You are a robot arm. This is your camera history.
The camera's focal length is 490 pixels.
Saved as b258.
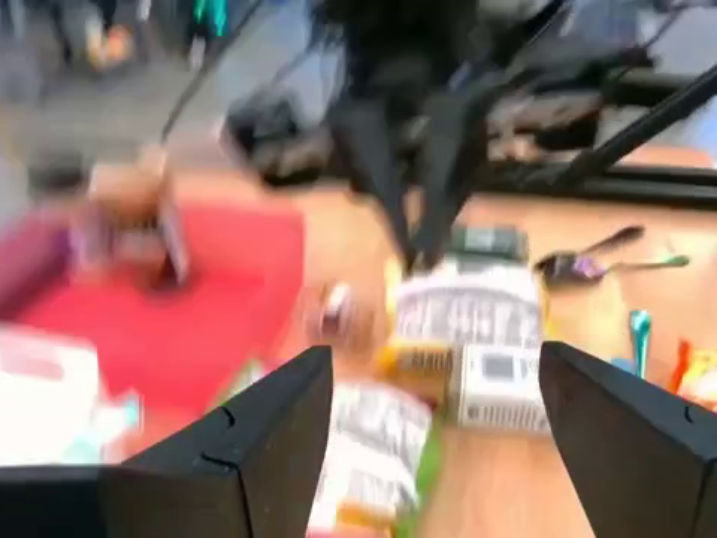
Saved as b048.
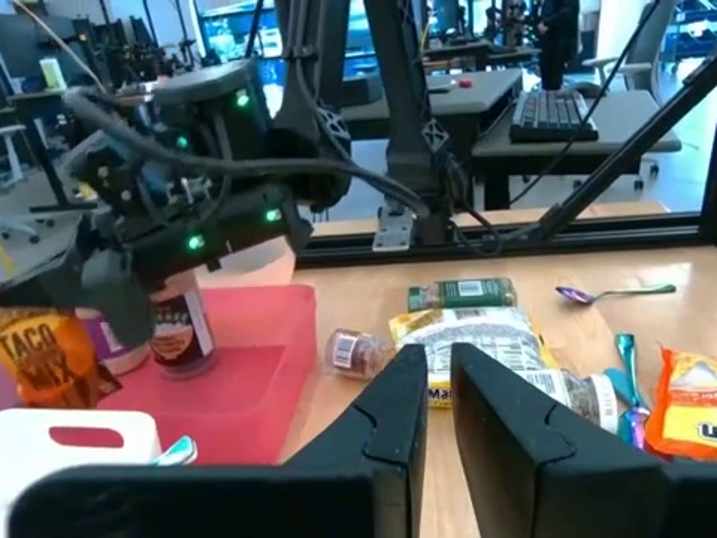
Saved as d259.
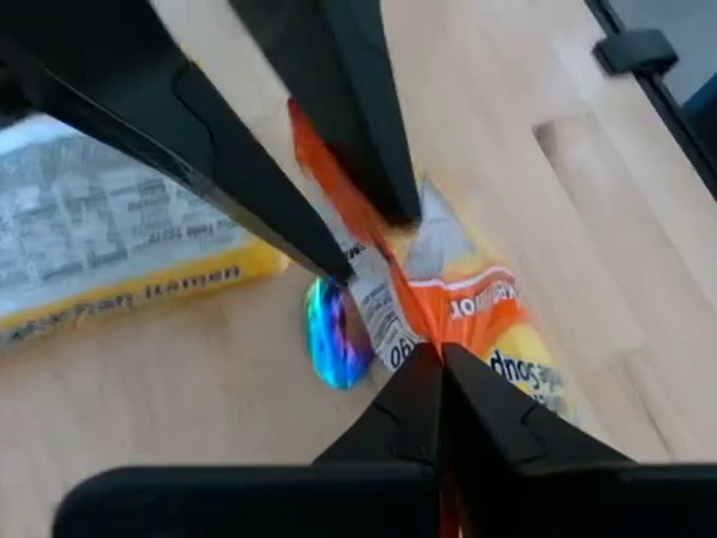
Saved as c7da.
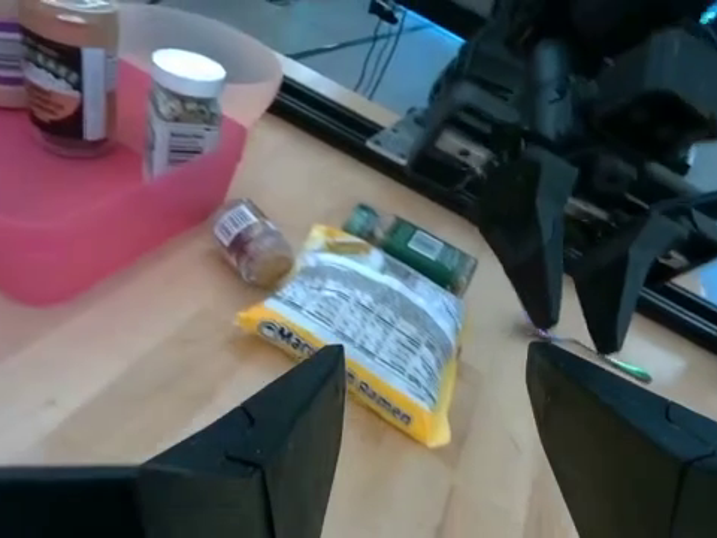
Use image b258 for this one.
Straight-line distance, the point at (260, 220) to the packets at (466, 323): 21.0 centimetres.
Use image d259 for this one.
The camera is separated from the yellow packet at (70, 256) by 17.7 centimetres.
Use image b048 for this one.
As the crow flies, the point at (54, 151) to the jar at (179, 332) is 413.7 centimetres.
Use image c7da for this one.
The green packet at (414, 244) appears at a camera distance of 37.0 centimetres.
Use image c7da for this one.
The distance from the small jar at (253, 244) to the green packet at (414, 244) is 12.1 centimetres.
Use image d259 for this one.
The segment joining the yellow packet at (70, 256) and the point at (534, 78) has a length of 26.0 centimetres.
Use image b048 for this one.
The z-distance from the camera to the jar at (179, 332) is 46.0 centimetres.
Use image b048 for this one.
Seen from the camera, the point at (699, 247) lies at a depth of 58.4 centimetres.
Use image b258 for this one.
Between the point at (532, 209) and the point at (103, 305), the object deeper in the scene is the point at (532, 209).
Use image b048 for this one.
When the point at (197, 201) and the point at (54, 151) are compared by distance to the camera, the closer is the point at (197, 201).
